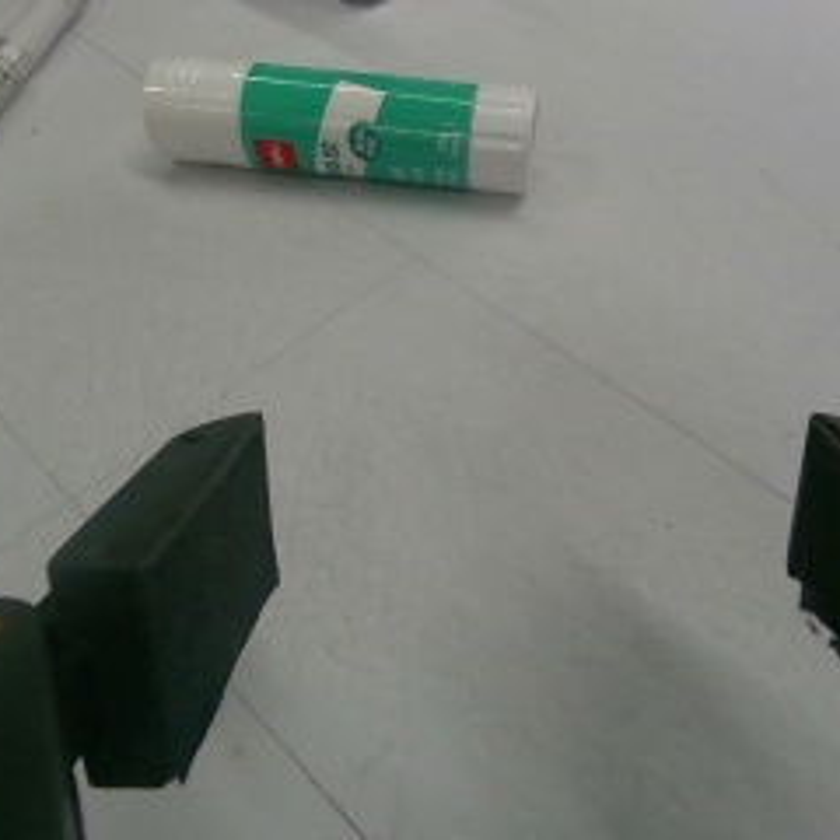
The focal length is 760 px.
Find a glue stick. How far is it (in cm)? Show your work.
Location: (369, 127)
Opposite edges: (146, 105), (529, 142)
Size in the image = √((529 - 146)² + (142 - 105)²) = 385 px
Real size ≈ 9.5 cm
Distance = focal length · real size / size in the image = 760 · 9.5 / 385 = 18.8 cm
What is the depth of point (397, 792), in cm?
11.6
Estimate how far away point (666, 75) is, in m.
0.230
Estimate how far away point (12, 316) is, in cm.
17.2
